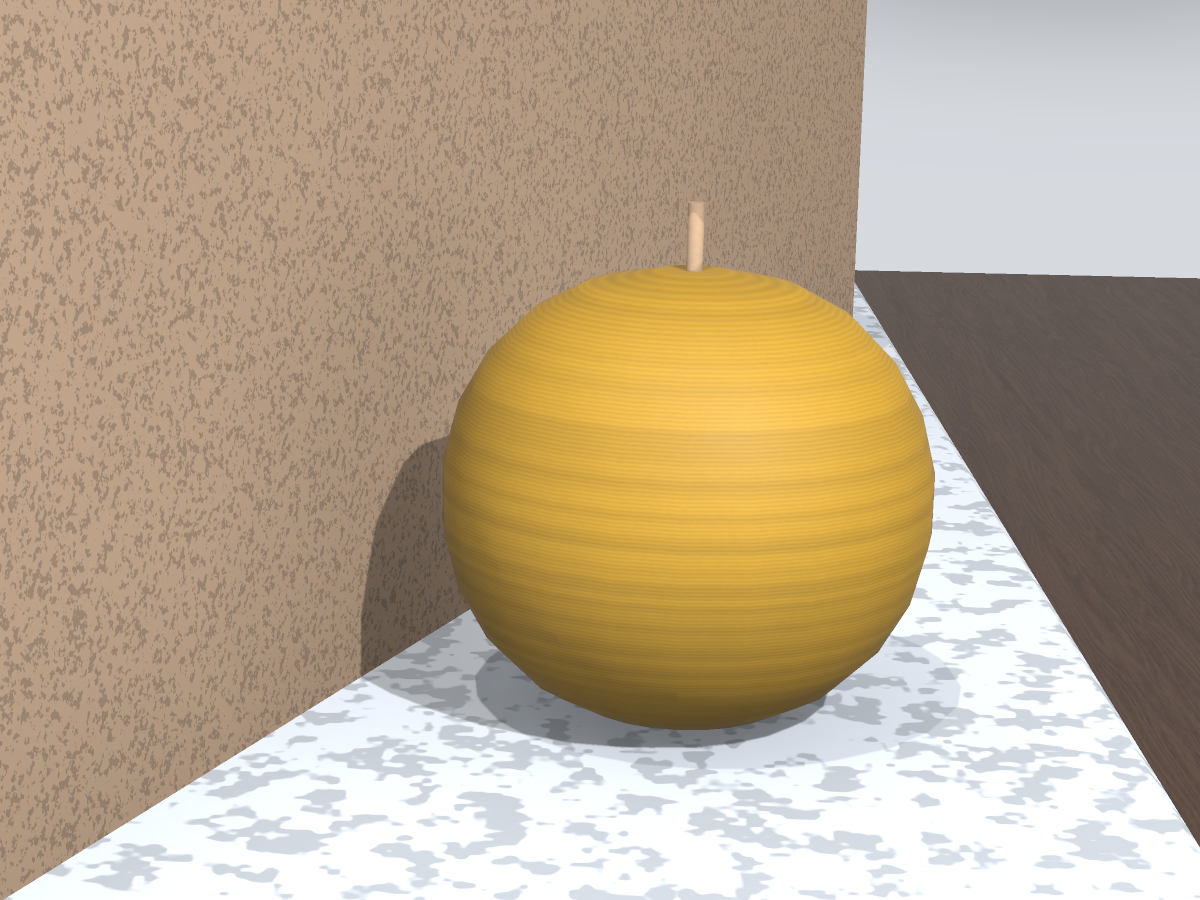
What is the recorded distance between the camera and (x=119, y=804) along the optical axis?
340 millimetres

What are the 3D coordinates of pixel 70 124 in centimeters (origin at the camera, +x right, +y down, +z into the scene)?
(-6.5, -4.0, 31.3)

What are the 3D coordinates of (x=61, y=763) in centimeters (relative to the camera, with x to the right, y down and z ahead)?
(-6.9, 4.0, 32.6)

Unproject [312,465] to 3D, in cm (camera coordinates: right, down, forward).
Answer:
(-4.3, 0.2, 38.3)

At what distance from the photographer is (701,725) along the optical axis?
1.229ft

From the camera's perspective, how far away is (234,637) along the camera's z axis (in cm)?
36.6

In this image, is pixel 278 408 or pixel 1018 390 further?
pixel 1018 390

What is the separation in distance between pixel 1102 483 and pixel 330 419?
3071 mm

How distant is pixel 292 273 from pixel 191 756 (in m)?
0.07

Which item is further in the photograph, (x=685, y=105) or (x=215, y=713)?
(x=685, y=105)

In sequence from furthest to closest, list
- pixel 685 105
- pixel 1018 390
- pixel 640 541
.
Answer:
1. pixel 1018 390
2. pixel 685 105
3. pixel 640 541

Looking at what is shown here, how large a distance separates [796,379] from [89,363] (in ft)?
0.32

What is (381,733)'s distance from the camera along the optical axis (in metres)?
0.38

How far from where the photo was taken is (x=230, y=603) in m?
0.36

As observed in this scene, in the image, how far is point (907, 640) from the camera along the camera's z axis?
43.3cm

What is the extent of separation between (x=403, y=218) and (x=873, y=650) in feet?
0.33

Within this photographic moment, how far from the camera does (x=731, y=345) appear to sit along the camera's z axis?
0.36m

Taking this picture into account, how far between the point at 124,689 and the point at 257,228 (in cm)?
6.8

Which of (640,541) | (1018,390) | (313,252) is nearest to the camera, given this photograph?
(640,541)

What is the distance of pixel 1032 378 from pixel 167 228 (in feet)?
12.52

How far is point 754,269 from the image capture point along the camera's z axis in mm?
580

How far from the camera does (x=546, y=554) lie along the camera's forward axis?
1.171ft

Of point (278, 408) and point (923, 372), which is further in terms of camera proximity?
point (923, 372)
